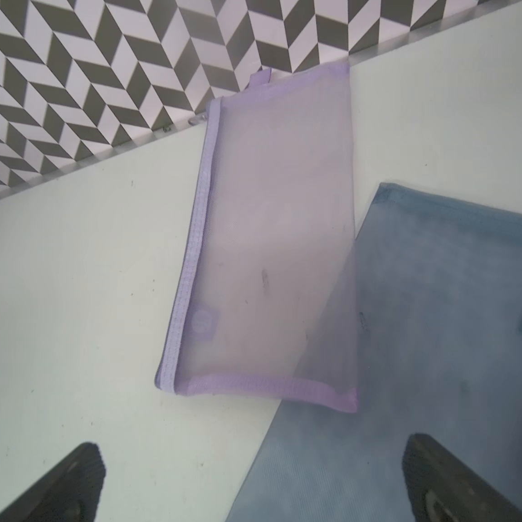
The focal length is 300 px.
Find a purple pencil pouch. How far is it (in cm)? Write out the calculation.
Pixel: (265, 245)
Opposite edges: (190, 221), (354, 237)
Apparent size = sqrt((354 - 190)**2 + (237 - 221)**2) = 165 px
True size ~ 11.9 cm
Distance = focal length * true size / apparent size = 300 * 11.9 / 165 = 21.6 cm
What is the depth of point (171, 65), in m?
0.261
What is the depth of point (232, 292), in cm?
20.0
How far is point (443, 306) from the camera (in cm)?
15.7
